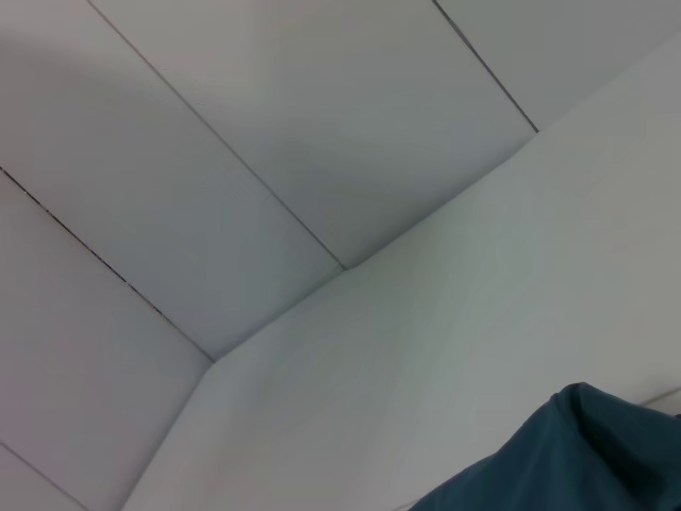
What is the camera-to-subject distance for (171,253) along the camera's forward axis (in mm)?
1177

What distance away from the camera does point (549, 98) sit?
87.5 centimetres

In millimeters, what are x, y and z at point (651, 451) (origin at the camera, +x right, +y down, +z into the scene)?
(154, 98, 328)

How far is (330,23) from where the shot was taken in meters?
0.89

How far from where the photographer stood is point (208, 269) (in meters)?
1.18

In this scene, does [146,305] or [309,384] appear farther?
[146,305]

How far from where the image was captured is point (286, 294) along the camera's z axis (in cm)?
116.1

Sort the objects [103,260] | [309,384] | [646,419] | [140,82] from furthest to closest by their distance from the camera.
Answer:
1. [103,260]
2. [140,82]
3. [309,384]
4. [646,419]

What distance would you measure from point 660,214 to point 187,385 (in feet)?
3.07

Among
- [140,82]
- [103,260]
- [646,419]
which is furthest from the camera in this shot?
[103,260]

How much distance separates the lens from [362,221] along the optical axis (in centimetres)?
104.3

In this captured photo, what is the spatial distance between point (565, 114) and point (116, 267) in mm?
836

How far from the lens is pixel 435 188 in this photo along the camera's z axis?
3.216 feet

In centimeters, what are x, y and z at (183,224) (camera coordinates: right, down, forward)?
(-28.6, -5.9, 113.6)

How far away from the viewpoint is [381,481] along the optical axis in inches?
21.69

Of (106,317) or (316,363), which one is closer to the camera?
(316,363)

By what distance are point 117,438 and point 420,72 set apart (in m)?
0.76

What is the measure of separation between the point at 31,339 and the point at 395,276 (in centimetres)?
61.2

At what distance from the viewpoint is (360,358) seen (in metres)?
0.78

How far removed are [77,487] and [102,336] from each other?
266 mm

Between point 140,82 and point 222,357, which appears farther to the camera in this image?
point 222,357

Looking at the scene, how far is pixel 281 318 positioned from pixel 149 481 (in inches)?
13.50

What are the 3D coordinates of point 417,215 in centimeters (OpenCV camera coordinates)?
(11.1, -6.6, 100.7)
